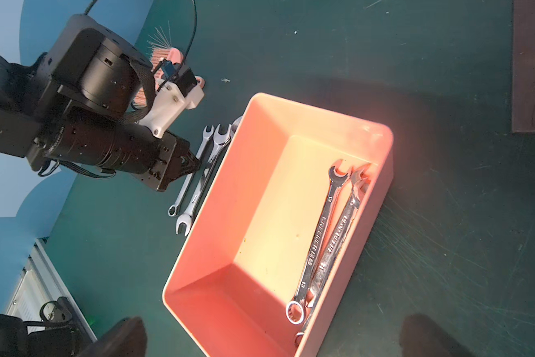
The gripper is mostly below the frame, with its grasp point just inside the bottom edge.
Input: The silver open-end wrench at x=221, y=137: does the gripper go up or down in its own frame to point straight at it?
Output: down
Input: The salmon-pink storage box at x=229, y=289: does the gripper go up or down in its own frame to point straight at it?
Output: down
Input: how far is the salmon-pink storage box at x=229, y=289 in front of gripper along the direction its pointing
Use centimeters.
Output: 19.2
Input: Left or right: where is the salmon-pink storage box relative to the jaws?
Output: left
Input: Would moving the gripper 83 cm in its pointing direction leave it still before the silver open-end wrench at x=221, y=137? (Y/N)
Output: N.
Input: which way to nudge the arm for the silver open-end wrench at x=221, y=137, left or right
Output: left
